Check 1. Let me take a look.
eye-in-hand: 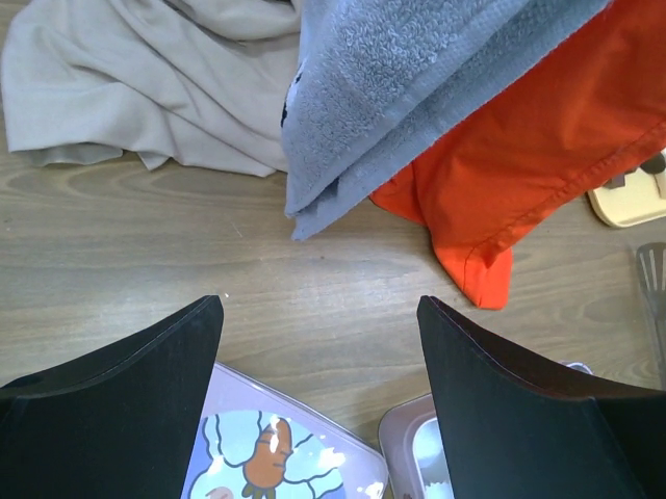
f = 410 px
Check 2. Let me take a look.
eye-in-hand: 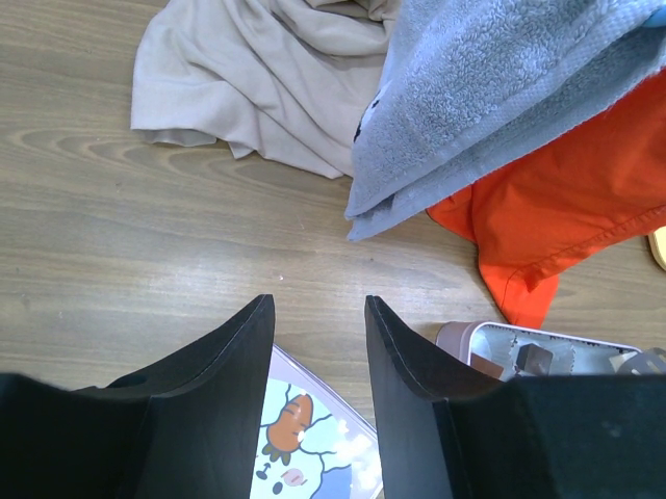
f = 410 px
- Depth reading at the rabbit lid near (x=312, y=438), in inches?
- 13.1 in
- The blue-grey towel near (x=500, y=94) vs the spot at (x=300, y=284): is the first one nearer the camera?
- Yes
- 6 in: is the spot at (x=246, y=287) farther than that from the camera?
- Yes
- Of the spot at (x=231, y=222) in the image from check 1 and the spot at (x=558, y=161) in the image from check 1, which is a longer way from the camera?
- The spot at (x=231, y=222) in the image from check 1
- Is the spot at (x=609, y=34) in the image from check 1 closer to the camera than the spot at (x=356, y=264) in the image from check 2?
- Yes
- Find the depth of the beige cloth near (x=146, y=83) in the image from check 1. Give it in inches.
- 11.8 in
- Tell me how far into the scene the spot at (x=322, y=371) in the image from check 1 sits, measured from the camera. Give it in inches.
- 12.9 in
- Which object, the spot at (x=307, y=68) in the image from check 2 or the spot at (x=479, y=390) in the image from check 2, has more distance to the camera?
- The spot at (x=307, y=68) in the image from check 2
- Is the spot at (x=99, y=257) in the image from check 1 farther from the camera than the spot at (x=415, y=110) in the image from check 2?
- Yes
